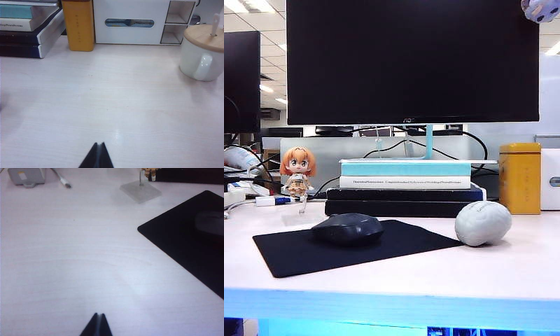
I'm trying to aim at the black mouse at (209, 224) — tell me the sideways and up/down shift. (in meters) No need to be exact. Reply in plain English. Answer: Getting the TCP in line with the black mouse at (209, 224) takes 0.15 metres to the right and 0.00 metres up.
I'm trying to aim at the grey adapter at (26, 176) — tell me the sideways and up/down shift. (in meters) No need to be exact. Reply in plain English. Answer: Getting the TCP in line with the grey adapter at (26, 176) takes 0.16 metres to the left and 0.06 metres up.
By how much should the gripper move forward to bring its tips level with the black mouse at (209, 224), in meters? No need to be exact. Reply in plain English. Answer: Looking down the gripper's axis, the fingertips are behind the black mouse at (209, 224) by 0.16 metres.
